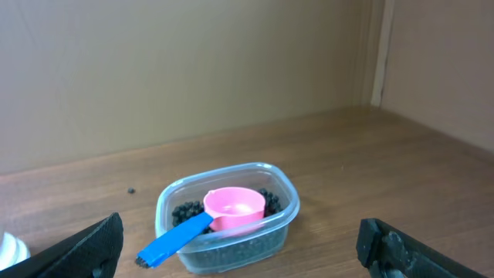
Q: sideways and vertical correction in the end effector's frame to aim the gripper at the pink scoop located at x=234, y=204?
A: 0.014 m left and 0.139 m down
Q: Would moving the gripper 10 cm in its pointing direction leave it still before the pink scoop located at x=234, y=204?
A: yes
